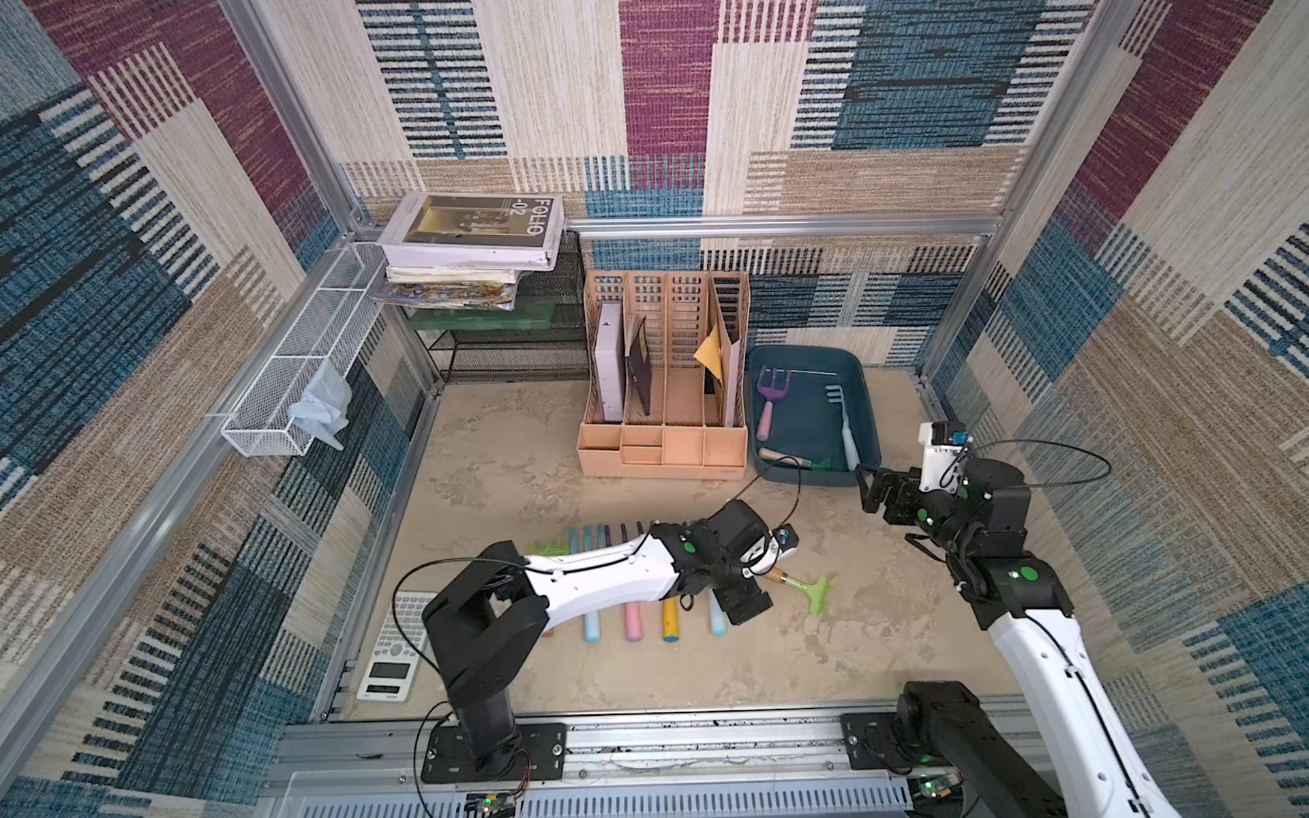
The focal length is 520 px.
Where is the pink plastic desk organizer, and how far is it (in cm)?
(689, 437), 102.5 cm
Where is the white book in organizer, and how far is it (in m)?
(609, 347), 0.988 m
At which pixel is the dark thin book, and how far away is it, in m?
(639, 353), 1.127 m
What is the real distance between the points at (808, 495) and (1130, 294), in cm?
57.4
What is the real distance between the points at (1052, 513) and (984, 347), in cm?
36.0
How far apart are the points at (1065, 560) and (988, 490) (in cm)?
47.4
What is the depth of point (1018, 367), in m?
0.97
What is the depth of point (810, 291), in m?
1.12
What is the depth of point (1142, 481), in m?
0.72
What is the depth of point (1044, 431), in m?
0.91
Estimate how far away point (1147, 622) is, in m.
0.72
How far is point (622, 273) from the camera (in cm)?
105.4
